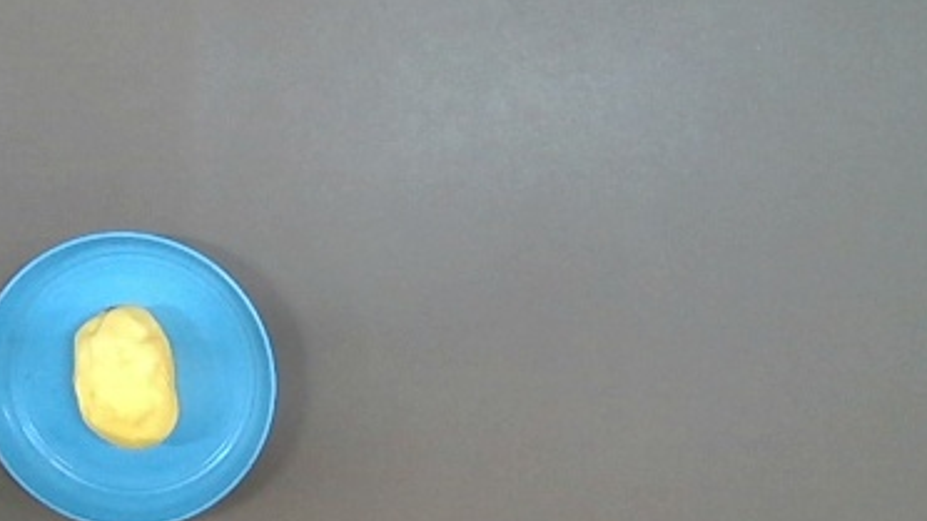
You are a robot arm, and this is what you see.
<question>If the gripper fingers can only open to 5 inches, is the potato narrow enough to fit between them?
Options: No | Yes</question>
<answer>Yes</answer>
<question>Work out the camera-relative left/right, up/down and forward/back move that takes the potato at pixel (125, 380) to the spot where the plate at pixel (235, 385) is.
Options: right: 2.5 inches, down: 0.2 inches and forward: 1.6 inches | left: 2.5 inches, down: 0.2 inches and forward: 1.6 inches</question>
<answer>right: 2.5 inches, down: 0.2 inches and forward: 1.6 inches</answer>
